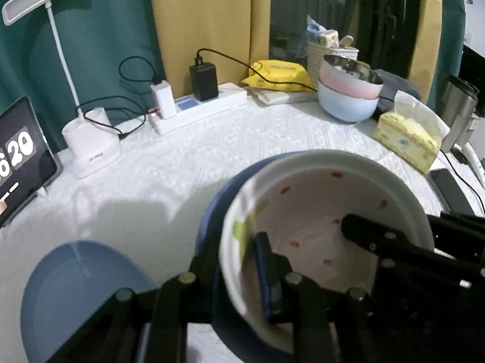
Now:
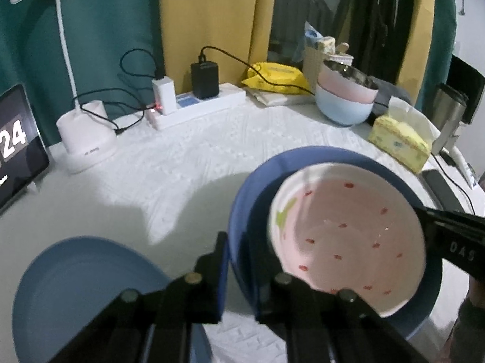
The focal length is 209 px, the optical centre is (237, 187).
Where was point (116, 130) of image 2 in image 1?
[120, 135]
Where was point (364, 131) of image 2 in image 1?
[369, 128]
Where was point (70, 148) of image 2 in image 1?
[76, 154]
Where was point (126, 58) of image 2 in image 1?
[124, 66]
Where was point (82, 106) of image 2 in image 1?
[85, 114]
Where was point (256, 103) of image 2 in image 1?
[257, 102]
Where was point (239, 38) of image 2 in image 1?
[237, 37]
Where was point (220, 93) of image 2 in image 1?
[220, 94]
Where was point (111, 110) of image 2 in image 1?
[116, 115]
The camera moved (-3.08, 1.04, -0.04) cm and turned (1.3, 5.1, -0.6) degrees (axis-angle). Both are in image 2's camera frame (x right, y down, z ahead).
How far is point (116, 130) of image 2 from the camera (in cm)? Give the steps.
Match in image 1: (120, 135)
Lens distortion: too large to triangulate
Estimated depth ≈ 31.6 cm
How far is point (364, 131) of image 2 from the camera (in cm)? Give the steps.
Match in image 1: (369, 128)
Lens distortion: too large to triangulate
Estimated depth ≈ 34.4 cm
